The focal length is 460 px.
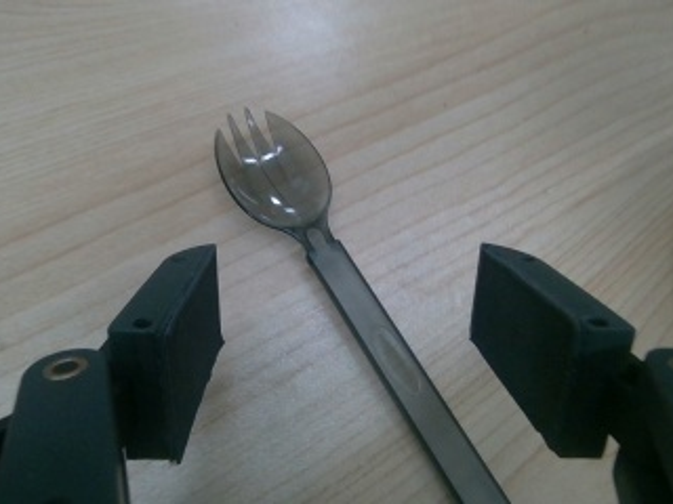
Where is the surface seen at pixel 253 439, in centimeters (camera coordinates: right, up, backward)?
(-2.1, -4.7, -11.2)

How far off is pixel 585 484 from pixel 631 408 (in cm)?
6.7

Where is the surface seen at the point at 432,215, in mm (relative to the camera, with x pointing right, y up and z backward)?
(30, 12, -149)

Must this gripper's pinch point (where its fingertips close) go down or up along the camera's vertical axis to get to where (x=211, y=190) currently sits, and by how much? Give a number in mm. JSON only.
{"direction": "up", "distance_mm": 26}

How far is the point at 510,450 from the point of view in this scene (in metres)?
0.121

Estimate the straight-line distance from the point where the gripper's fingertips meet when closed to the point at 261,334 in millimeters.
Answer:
29

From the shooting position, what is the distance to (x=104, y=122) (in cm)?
14.5

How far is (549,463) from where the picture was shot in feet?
0.397

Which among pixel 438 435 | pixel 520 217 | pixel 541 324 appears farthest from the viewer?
pixel 520 217

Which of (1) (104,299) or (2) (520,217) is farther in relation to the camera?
(2) (520,217)

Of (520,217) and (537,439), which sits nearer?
(537,439)

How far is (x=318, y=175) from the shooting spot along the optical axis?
5.61 inches

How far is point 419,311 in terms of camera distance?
13.4cm

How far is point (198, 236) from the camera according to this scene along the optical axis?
5.24 inches

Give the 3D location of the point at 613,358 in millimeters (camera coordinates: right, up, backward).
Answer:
(40, -16, -70)

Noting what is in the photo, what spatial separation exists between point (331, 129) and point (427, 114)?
3.6cm

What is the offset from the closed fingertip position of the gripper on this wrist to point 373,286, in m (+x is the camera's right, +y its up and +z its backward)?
(0.009, -0.004, -0.022)

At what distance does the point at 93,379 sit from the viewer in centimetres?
5.9

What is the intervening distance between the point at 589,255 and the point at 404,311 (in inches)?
2.58

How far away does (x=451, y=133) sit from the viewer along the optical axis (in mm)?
164

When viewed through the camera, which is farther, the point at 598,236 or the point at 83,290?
the point at 598,236

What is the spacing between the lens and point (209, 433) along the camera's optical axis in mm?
111

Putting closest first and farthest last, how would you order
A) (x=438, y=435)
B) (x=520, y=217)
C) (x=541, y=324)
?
(x=541, y=324), (x=438, y=435), (x=520, y=217)

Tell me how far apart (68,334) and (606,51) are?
226 millimetres

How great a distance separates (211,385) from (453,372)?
0.065 m

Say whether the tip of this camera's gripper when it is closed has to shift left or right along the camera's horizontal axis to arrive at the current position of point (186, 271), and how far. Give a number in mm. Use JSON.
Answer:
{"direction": "left", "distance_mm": 30}
